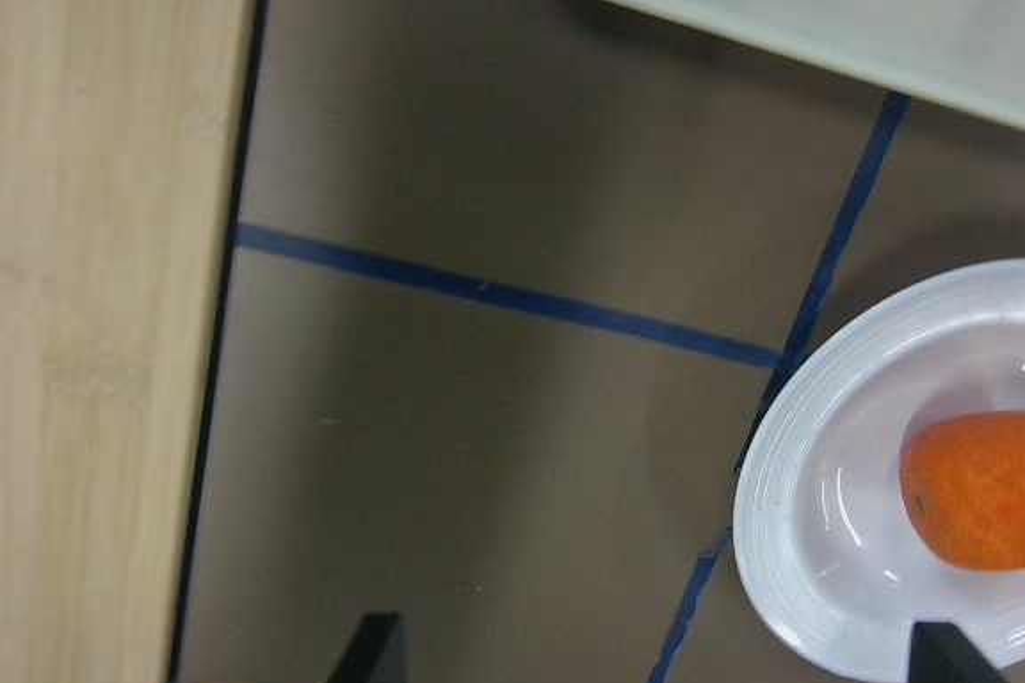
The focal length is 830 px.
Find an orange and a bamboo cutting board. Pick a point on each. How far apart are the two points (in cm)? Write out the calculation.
Orange: at (999, 484), depth ~ 37.7 cm
Bamboo cutting board: at (125, 34), depth ~ 32.5 cm
Gap in the image plane ~ 41.5 cm
Depth gap = 37.7 - 32.5 = 5.2 cm
Distance = sqrt(gap in the image plane**2 + depth gap**2) = sqrt(41.5**2 + 5.2**2) = 41.8 cm
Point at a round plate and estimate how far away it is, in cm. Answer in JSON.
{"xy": [1022, 333], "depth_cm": 40.2}
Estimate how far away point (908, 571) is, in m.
0.446
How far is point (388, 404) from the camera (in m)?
0.415
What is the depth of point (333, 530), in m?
0.440
